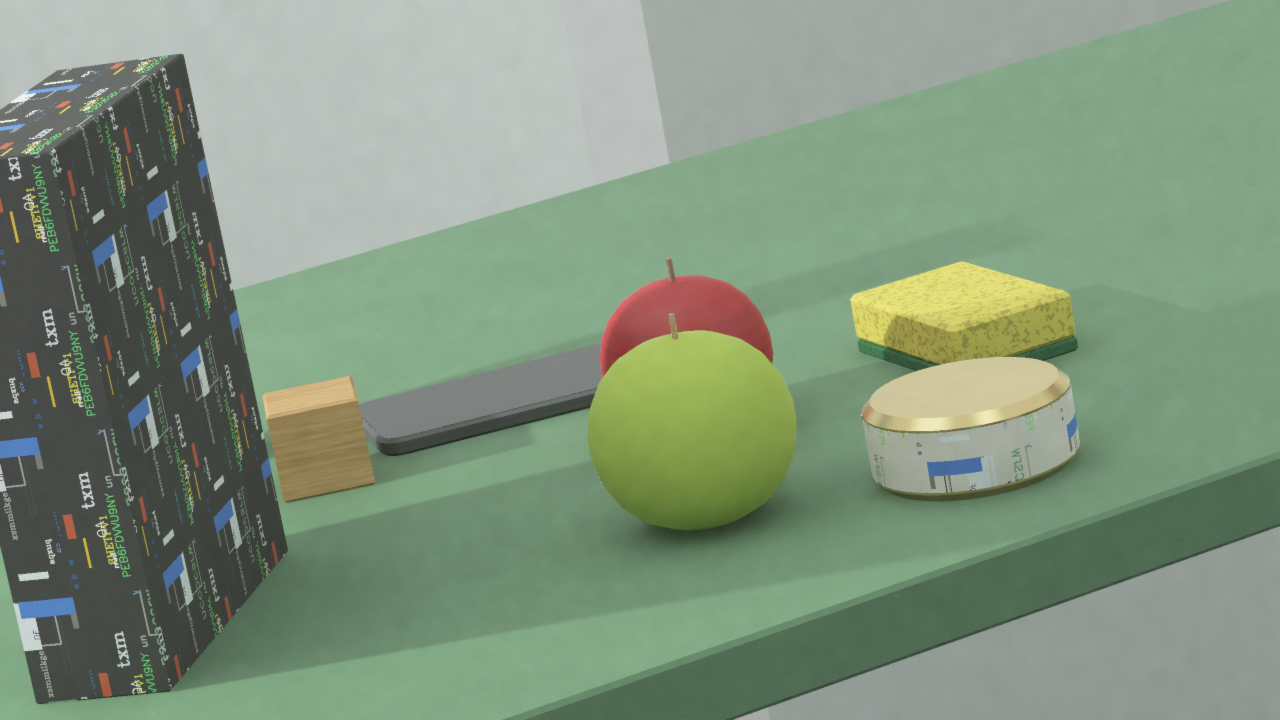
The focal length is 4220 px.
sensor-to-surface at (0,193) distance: 1.6 meters.
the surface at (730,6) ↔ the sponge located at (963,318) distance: 1.6 meters.
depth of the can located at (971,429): 1.7 meters.
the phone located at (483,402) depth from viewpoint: 1.9 meters.
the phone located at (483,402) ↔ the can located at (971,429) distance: 0.3 meters.
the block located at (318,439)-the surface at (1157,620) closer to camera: The block located at (318,439).
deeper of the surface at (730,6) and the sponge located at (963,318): The surface at (730,6).
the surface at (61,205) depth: 1.6 meters.
